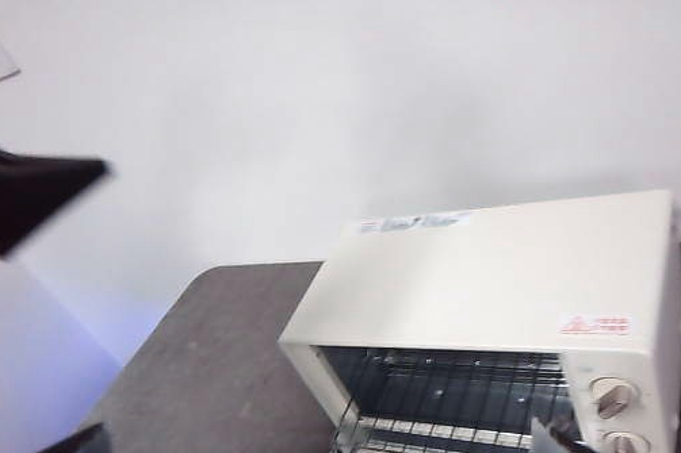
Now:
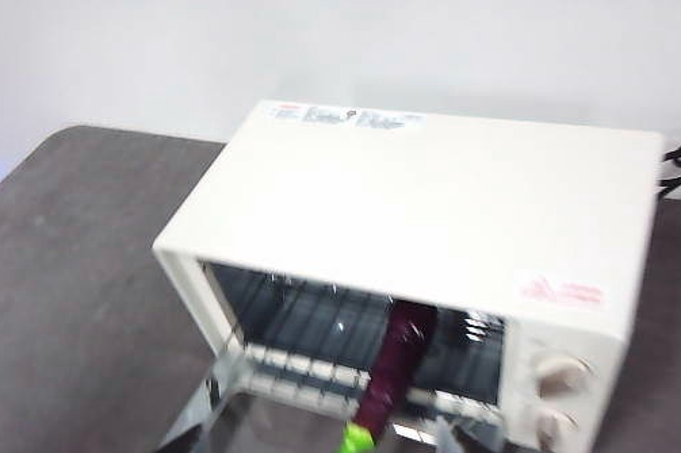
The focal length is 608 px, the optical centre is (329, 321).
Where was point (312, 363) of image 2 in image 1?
[414, 423]
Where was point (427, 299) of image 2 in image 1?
[488, 348]
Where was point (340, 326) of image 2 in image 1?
[433, 391]
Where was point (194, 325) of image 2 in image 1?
[319, 409]
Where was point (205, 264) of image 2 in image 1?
[318, 349]
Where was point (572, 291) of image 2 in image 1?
[604, 324]
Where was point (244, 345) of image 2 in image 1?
[359, 417]
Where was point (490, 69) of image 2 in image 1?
[534, 162]
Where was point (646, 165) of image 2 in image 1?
[660, 215]
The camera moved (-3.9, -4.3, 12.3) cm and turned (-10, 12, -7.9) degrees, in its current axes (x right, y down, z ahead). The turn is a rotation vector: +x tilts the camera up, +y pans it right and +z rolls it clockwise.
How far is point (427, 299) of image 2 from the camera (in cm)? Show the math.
Same point in image 1: (488, 348)
Lens distortion: small
Without the rotation = (488, 348) rotated by (10, -12, 7.9) degrees = (360, 255)
Disparity in x = 360 - 427 = -67 px
Pixels from centre = 360 - 329 = 31 px
Depth = (focal length * move right - pixels from centre * move ahead) / disparity = (608 * (-3.9) - 31 * 12.3) / (-67) = (-2371.2 - 381.3) / (-67) = -2752.5 / (-67) = 41.1 cm
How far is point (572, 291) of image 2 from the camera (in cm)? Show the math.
Same point in image 1: (604, 324)
Lens distortion: small
Without the rotation = (604, 324) rotated by (10, -12, 7.9) degrees = (468, 248)
Disparity in x = 468 - 572 = -104 px
Pixels from centre = 468 - 329 = 139 px
Depth = (focal length * move right - pixels from centre * move ahead) / disparity = (608 * (-3.9) - 139 * 12.3) / (-104) = (-2371.2 - 1709.7) / (-104) = -4080.9 / (-104) = 39.2 cm
